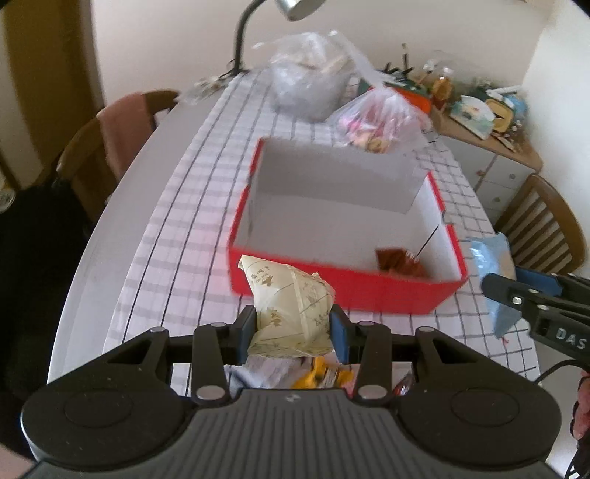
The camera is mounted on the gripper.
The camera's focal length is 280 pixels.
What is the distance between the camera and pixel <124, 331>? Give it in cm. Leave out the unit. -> 28.6
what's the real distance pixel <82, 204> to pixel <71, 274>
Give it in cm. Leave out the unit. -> 18.1
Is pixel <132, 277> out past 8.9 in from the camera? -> yes
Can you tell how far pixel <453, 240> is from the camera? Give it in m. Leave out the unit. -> 0.311
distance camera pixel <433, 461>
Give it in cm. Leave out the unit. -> 3.4
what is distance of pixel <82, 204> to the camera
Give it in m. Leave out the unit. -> 0.556
